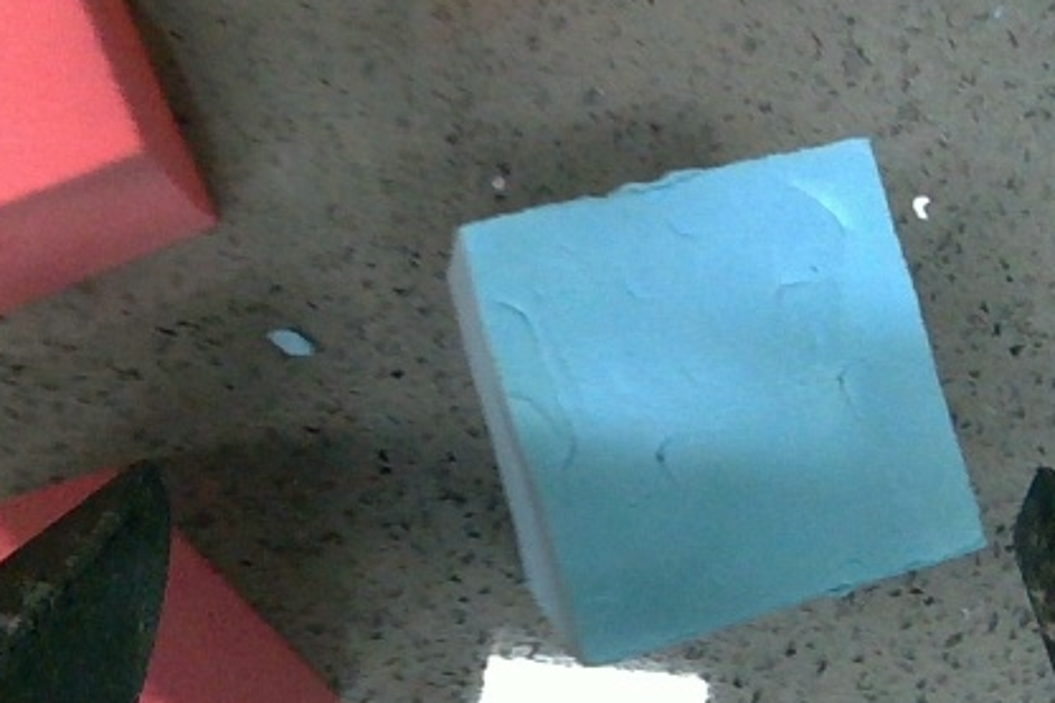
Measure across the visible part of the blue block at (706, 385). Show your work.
Actual size ≈ 5.7 cm
Edge pixels: (648, 185), (771, 607)
Apparent size = √((771 − 648)² + (607 − 185)²) = 440 px
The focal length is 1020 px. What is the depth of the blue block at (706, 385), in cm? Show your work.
Distance from the camera = focal length × actual size / apparent size = 1020 × 5.7 / 440 = 13.2 cm
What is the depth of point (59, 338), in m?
0.18
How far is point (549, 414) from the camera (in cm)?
13.0
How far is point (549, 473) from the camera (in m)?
0.13
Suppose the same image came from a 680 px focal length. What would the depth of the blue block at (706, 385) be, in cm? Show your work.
Distance from the camera = focal length × actual size / apparent size = 680 × 5.7 / 440 = 8.8 cm
